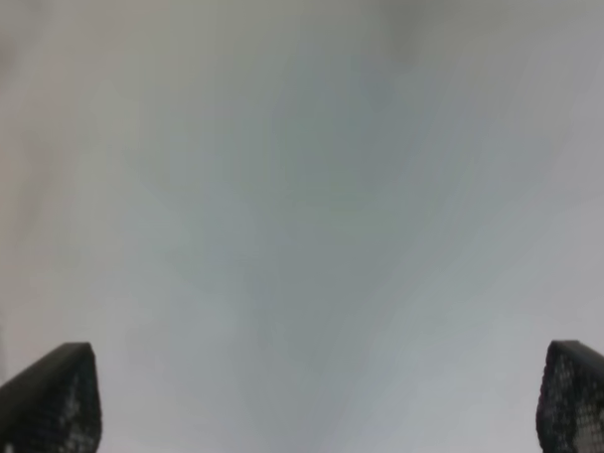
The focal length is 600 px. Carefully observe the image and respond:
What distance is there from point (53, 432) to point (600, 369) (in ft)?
0.305

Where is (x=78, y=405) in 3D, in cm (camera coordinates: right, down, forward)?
(-4.1, 3.3, 11.1)

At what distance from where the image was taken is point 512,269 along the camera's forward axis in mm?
233

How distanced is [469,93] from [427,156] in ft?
0.086

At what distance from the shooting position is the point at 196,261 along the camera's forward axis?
24.6cm

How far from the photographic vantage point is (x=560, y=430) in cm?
11.3

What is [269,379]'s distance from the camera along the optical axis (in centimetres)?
25.7

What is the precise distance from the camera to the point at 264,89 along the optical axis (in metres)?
0.224

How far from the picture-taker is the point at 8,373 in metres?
0.270

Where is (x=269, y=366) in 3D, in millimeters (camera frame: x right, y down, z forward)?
(-14, 60, 255)

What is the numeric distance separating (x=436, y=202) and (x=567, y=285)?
60 mm

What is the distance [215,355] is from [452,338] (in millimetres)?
100

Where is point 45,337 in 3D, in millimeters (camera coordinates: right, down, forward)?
(-112, 49, 262)

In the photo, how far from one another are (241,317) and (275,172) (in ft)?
0.209

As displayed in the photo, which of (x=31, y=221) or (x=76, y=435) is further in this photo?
(x=31, y=221)

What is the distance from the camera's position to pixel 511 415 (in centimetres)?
25.1

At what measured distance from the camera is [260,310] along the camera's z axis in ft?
0.816

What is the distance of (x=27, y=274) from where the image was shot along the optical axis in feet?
0.836

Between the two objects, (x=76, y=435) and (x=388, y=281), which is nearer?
(x=76, y=435)

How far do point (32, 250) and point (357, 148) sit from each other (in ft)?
0.466
